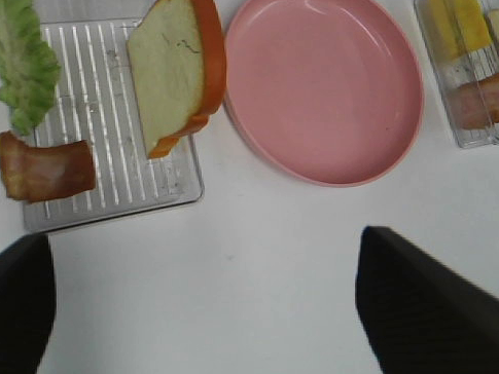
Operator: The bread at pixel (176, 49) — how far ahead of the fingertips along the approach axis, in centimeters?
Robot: 25.5 centimeters.
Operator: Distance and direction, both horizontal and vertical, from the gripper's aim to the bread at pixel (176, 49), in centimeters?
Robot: Left: 1.5 centimeters, up: 0.0 centimeters.
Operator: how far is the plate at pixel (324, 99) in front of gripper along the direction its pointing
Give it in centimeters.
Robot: 37.5 centimeters.
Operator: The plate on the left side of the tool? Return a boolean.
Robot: False
